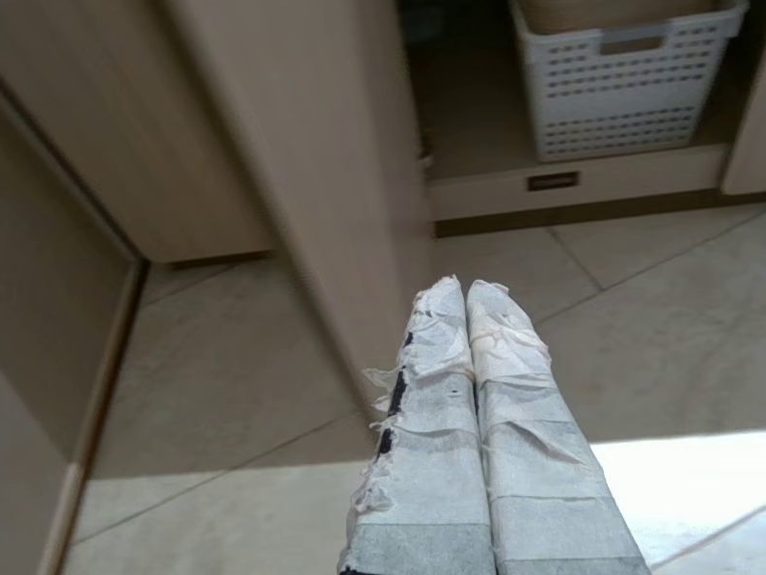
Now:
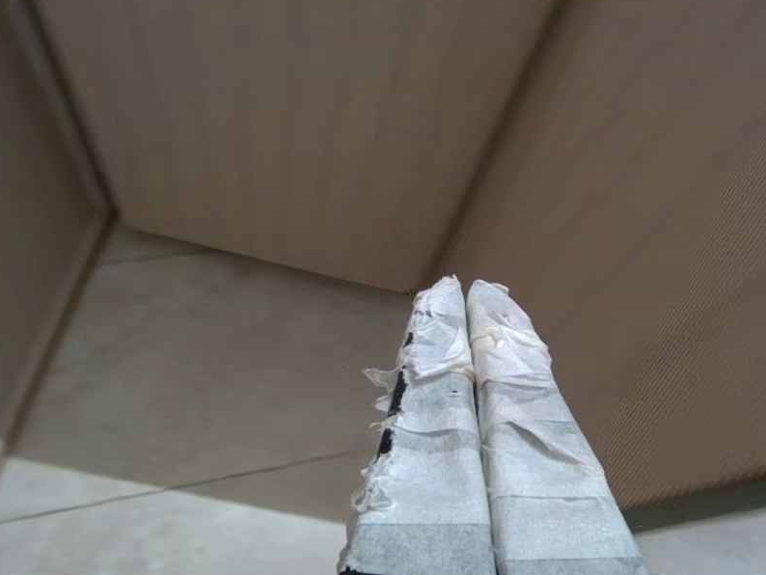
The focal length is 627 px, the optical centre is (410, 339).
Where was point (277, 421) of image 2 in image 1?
[318, 384]
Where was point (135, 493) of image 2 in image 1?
[200, 482]
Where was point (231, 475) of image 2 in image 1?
[283, 443]
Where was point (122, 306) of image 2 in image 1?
[165, 333]
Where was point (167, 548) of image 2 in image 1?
[237, 523]
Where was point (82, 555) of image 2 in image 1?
[162, 547]
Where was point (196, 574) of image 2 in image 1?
[268, 540]
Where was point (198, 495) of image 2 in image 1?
[257, 468]
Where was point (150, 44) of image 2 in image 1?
[69, 52]
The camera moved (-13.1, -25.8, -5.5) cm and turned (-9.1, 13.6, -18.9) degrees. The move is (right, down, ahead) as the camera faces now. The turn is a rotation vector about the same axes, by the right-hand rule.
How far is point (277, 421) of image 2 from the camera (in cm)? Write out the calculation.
Match in image 1: (318, 384)
Lens distortion: small
With the camera's turn undone = (318, 384) rotated by (9.1, -13.6, 18.9) degrees = (165, 225)
Disparity in y = 225 − 421 = -196 px
Pixels from centre = 225 − 339 = -114 px
Depth = (focal length × move down − pixels from centre × move ahead) ÷ disparity = (627 × (-25.8) − (-114) × (-5.5)) ÷ (-196) = (-16176.6 − 627) ÷ (-196) = -16803.6 ÷ (-196) = 85.7 cm
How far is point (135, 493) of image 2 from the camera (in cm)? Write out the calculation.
Match in image 1: (200, 482)
Lens distortion: small
With the camera's turn undone = (200, 482) rotated by (9.1, -13.6, 18.9) degrees = (0, 283)
Disparity in y = 283 − 493 = -210 px
Pixels from centre = 283 − 339 = -56 px
Depth = (focal length × move down − pixels from centre × move ahead) ÷ disparity = (627 × (-25.8) − (-56) × (-5.5)) ÷ (-210) = (-16176.6 − 308) ÷ (-210) = -16484.6 ÷ (-210) = 78.5 cm
